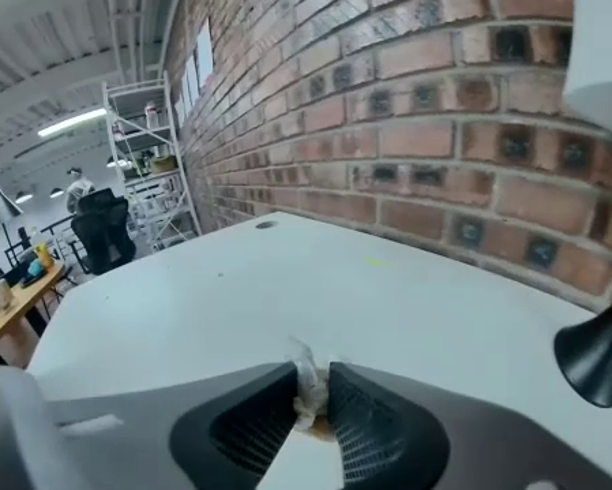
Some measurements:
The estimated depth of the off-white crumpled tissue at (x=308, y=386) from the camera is 9.5 cm.
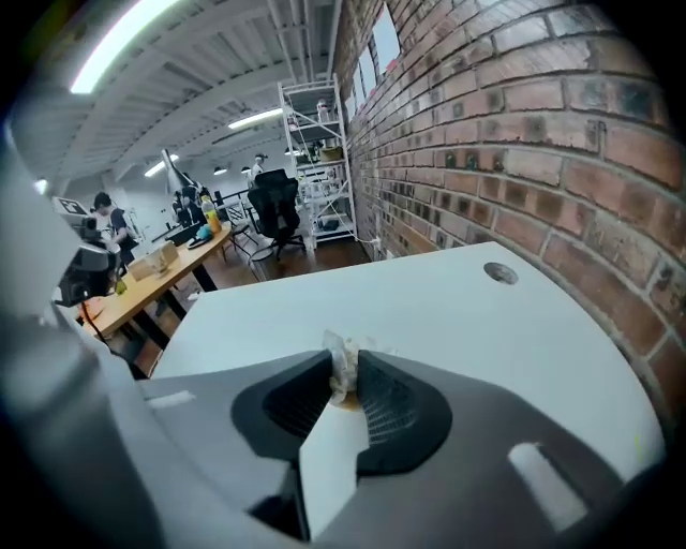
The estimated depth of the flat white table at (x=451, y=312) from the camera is 16.0 cm.
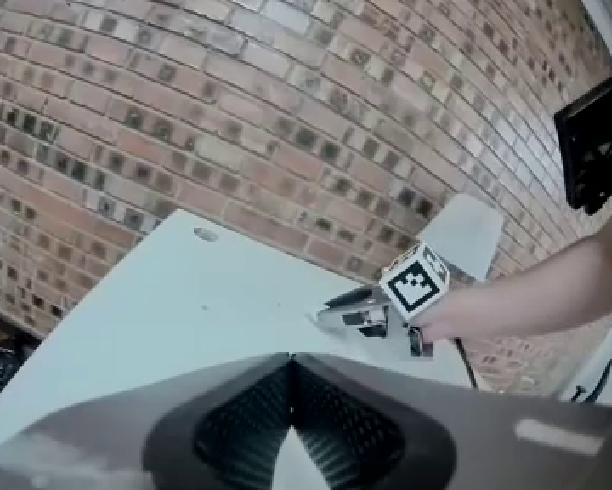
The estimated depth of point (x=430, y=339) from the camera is 34.8 cm.
